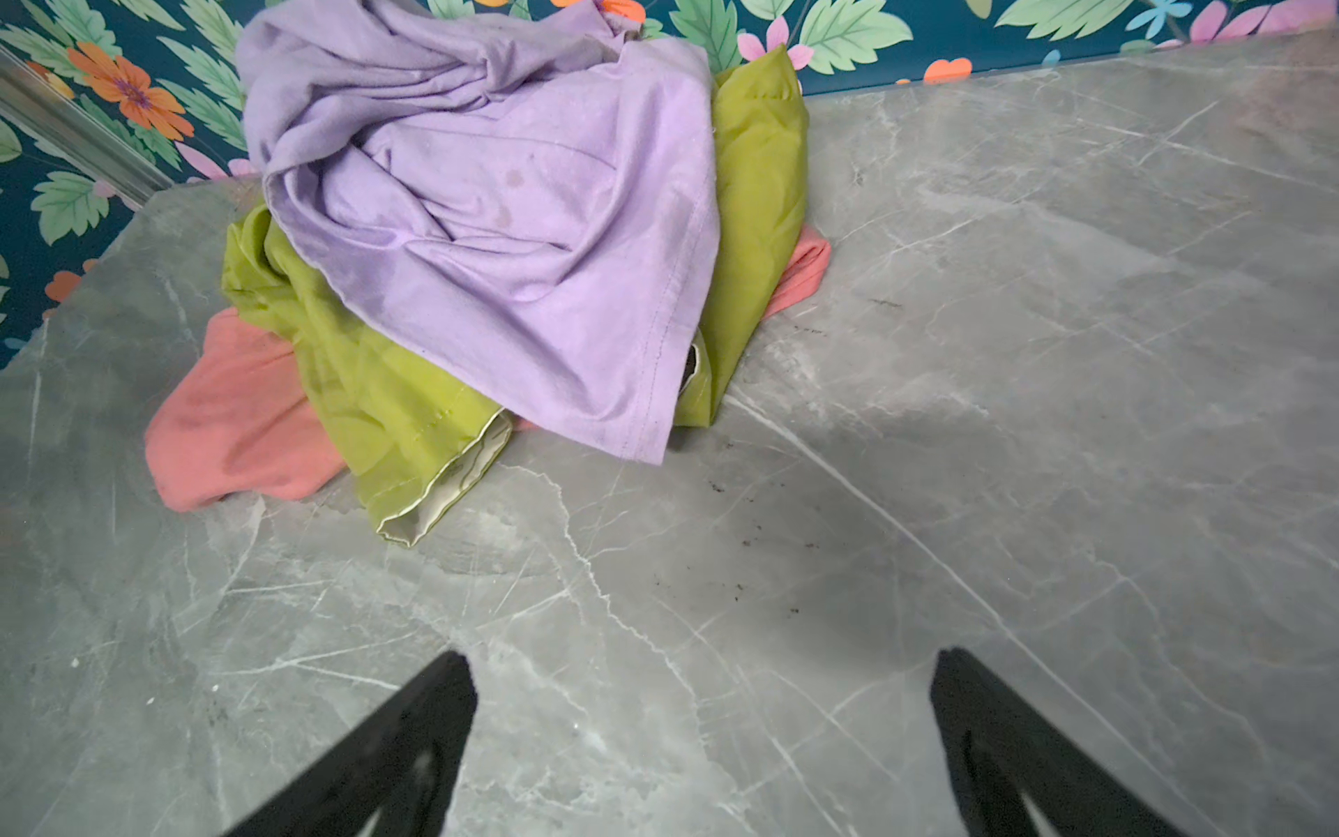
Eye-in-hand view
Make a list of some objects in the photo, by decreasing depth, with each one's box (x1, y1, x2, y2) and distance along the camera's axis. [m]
- coral pink cloth: [762, 224, 832, 319], 0.268 m
- coral pink cloth: [145, 308, 345, 511], 0.261 m
- olive green cloth: [675, 50, 808, 426], 0.246 m
- lavender cloth: [236, 0, 719, 462], 0.236 m
- olive green cloth: [222, 206, 512, 545], 0.214 m

